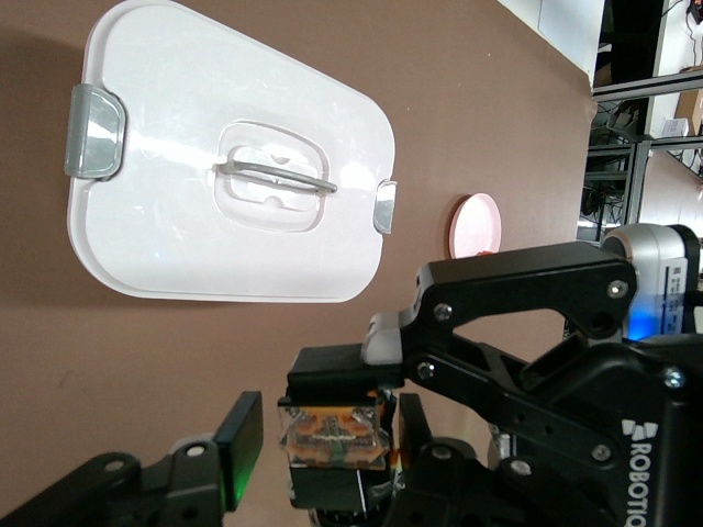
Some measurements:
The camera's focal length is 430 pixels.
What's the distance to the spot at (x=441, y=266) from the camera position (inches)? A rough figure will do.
around 5 in
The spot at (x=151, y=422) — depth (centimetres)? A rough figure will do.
around 51 cm
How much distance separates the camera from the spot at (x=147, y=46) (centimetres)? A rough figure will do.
around 31 cm
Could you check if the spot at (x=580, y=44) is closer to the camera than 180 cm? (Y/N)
Y
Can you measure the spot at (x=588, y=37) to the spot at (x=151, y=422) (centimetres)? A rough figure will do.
around 138 cm
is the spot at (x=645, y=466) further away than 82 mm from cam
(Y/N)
Y
